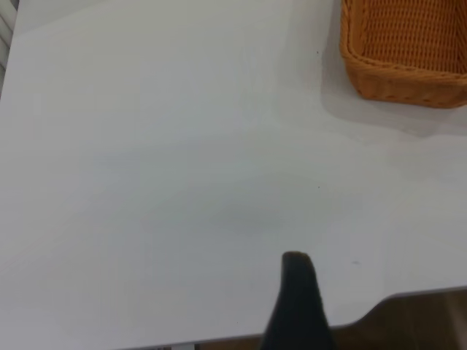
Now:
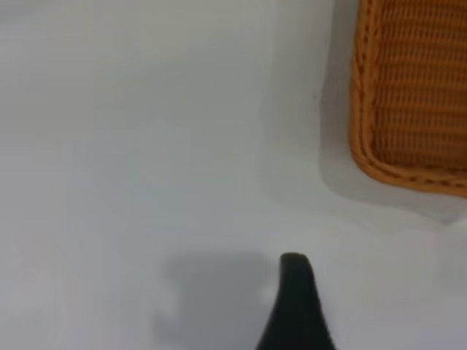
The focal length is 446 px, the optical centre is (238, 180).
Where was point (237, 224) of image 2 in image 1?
[253, 136]
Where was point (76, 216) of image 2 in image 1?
[126, 126]
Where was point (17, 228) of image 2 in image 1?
[79, 132]
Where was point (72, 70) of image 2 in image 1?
[134, 33]
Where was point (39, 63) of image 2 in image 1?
[110, 28]
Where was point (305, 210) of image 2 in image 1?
[308, 128]
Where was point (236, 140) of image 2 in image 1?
[255, 80]
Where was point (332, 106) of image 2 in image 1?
[331, 60]
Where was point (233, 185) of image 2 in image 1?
[251, 109]
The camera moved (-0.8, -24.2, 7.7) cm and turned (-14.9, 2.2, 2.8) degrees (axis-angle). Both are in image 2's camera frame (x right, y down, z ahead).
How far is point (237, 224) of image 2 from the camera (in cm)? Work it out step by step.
In image 1: (253, 136)
Lens distortion: small
With the camera's turn undone = (253, 136) rotated by (14.9, -2.2, -2.8) degrees = (231, 13)
Shift in y = 13 − 224 = -211 px
Pixels from centre = 13 − 180 = -167 px
Depth = (focal length × move down − pixels from centre × move ahead) ÷ shift = (446 × (-24.2) − (-167) × 7.7) ÷ (-211) = (-10793.2 − (-1285.9)) ÷ (-211) = -9507.3 ÷ (-211) = 45.1 cm
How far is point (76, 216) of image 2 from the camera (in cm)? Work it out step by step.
In image 1: (126, 126)
Lens distortion: small
With the camera's turn undone = (126, 126) rotated by (14.9, -2.2, -2.8) degrees = (94, 7)
Shift in y = 7 − 216 = -209 px
Pixels from centre = 7 − 180 = -173 px
Depth = (focal length × move down − pixels from centre × move ahead) ÷ shift = (446 × (-24.2) − (-173) × 7.7) ÷ (-209) = (-10793.2 − (-1332.1)) ÷ (-209) = -9461.1 ÷ (-209) = 45.3 cm
